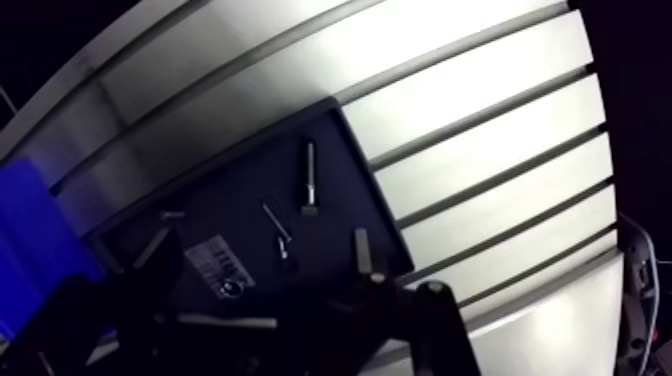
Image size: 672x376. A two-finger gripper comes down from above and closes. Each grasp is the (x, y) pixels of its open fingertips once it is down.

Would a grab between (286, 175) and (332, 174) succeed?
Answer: Yes

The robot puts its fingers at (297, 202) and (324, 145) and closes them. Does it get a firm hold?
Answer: No

